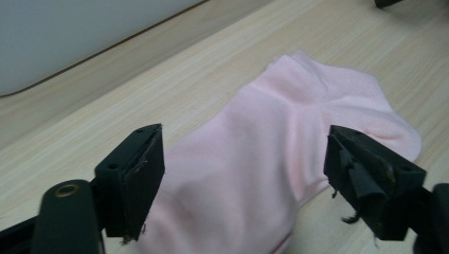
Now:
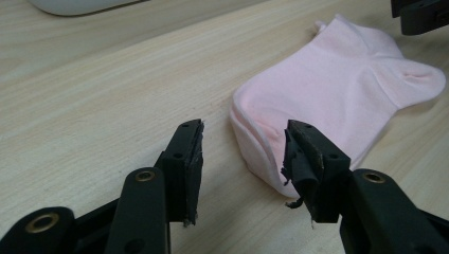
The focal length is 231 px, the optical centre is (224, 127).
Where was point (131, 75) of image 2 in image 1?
[62, 153]
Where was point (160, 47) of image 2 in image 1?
[94, 113]
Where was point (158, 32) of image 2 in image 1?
[94, 96]
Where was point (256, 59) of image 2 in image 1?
[198, 109]
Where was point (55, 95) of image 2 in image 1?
out of view
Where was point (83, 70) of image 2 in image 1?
[13, 156]
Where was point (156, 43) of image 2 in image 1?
[90, 110]
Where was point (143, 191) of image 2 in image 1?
on the gripper
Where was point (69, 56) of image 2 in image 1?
[0, 142]
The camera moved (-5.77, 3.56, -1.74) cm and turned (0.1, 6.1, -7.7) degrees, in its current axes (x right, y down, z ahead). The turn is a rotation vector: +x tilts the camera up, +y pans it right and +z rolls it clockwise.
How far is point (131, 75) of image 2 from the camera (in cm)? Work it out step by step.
Same point in image 1: (62, 153)
Lens distortion: small
Corrected for the turn = (62, 153) rotated by (-0.1, -6.1, 7.7) degrees = (20, 130)
Disparity in x = 20 - 131 = -111 px
Pixels from centre = 20 - 224 = -204 px
Depth = (focal length × move right - pixels from centre × move ahead) / disparity = (231 × (-5.77) - (-204) × (-1.74)) / (-111) = (-1332.87 - 354.96) / (-111) = -1687.83 / (-111) = 15.2 cm
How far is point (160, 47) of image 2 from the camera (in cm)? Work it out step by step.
Same point in image 1: (94, 113)
Lens distortion: small
Corrected for the turn = (94, 113) rotated by (-0.1, -6.1, 7.7) degrees = (63, 92)
Disparity in x = 63 - 160 = -97 px
Pixels from centre = 63 - 224 = -161 px
Depth = (focal length × move right - pixels from centre × move ahead) / disparity = (231 × (-5.77) - (-161) × (-1.74)) / (-97) = (-1332.87 - 280.14) / (-97) = -1613.01 / (-97) = 16.6 cm
